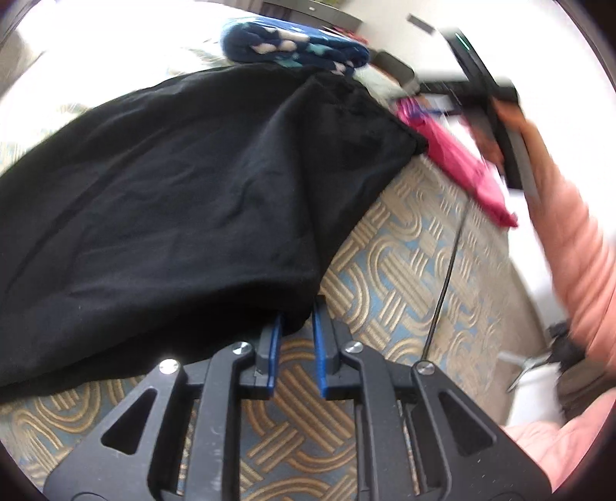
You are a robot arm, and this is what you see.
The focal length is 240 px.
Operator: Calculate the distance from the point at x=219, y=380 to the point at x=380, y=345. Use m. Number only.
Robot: 0.120
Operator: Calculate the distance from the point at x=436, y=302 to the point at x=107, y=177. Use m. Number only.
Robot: 0.287
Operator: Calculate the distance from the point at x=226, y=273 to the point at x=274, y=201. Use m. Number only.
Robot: 0.059
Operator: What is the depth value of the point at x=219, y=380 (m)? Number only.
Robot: 0.063
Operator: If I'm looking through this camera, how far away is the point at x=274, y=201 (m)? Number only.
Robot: 0.153
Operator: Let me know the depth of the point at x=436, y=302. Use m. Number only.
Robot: 0.183
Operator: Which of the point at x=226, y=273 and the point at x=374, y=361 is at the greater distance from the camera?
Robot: point at x=226, y=273
